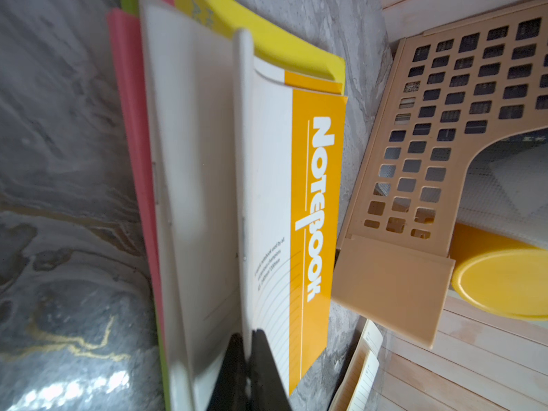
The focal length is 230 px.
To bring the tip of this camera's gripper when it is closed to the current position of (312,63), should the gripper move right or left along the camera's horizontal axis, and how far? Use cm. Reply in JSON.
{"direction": "right", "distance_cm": 3.4}

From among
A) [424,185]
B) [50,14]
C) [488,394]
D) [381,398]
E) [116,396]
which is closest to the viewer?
[50,14]

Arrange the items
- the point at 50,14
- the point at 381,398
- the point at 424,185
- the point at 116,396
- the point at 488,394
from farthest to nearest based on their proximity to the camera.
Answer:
the point at 381,398, the point at 488,394, the point at 424,185, the point at 116,396, the point at 50,14

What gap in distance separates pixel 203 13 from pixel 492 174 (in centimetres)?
28.5

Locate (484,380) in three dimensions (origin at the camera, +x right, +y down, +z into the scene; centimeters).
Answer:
(58.6, 46.1, 71.3)

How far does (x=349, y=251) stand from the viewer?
9.81 inches

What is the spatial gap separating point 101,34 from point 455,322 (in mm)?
1013

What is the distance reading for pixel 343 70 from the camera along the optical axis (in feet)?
0.585

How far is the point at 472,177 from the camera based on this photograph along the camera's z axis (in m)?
0.255

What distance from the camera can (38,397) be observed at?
0.226 ft

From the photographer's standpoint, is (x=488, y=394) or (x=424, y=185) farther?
(x=488, y=394)

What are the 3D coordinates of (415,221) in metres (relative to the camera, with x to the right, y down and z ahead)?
(0.130, 0.014, 0.231)

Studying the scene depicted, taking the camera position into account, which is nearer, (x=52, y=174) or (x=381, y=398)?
(x=52, y=174)

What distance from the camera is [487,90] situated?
0.807 ft

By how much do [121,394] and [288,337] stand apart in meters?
0.099

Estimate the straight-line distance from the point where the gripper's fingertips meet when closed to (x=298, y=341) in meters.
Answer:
0.091

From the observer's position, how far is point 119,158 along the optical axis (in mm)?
80

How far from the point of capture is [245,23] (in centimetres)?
10.5

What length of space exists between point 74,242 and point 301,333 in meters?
0.155

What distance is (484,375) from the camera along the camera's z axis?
0.716 m

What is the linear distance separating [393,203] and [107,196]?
24.6 centimetres

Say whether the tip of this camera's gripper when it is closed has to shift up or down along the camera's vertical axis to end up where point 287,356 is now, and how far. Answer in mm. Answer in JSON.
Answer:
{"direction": "down", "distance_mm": 44}

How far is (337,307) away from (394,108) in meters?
0.229

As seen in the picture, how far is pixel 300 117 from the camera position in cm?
12.7

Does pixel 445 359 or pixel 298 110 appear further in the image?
pixel 445 359

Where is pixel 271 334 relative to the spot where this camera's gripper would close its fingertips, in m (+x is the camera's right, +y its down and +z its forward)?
(0.009, 0.018, 0.039)

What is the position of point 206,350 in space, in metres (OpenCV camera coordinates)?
(-0.027, 0.052, 0.085)
